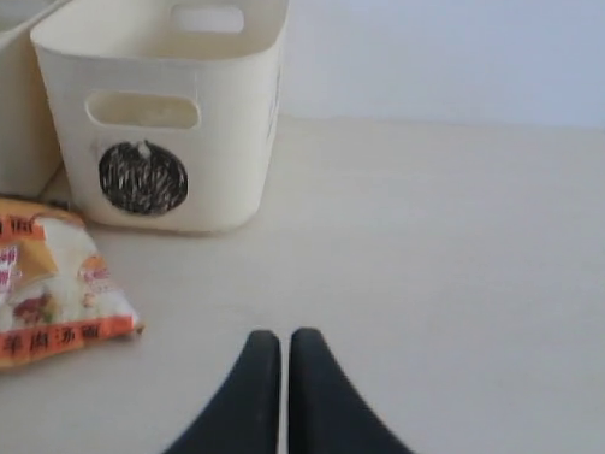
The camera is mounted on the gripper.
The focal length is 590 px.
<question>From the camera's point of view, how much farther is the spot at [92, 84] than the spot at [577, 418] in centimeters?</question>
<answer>5.9</answer>
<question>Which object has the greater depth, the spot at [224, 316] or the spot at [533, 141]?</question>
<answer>spot at [533, 141]</answer>
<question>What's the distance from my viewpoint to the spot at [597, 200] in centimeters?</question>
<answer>56.2</answer>
